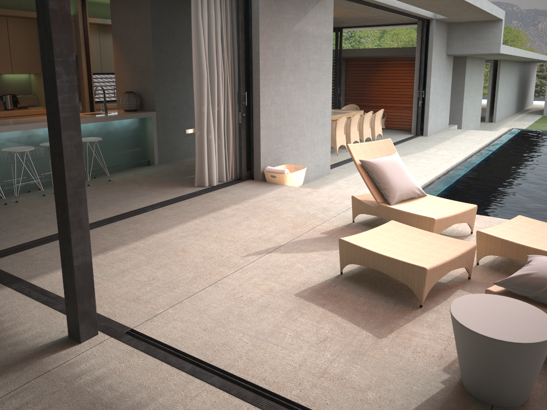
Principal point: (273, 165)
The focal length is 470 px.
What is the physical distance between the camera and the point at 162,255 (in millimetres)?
4123

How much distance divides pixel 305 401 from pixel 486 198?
5.70 m

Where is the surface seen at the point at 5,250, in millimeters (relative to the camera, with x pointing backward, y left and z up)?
(-4210, 2394, -756)

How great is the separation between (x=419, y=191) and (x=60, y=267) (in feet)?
11.4

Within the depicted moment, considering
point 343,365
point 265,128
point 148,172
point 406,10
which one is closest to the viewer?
point 343,365

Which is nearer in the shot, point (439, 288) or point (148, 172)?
point (439, 288)

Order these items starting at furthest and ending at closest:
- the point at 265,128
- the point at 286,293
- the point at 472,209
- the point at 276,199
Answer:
the point at 265,128 > the point at 276,199 > the point at 472,209 > the point at 286,293

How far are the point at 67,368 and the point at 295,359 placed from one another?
4.04ft

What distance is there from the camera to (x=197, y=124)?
6360 millimetres

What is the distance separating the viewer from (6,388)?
237cm

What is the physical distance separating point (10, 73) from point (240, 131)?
4.72 meters

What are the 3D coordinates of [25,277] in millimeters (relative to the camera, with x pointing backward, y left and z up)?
(-3709, 1949, -880)

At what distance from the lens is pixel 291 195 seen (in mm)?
6124

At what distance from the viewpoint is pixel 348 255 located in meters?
3.64

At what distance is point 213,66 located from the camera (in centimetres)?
634

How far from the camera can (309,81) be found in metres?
7.75

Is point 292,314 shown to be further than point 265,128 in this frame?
No

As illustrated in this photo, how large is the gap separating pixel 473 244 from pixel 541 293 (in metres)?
0.92

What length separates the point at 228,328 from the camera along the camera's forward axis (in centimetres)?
296

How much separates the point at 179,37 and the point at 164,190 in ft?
10.5

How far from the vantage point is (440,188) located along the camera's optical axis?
7704mm

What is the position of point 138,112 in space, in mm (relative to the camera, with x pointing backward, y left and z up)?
(-7671, 2192, 853)
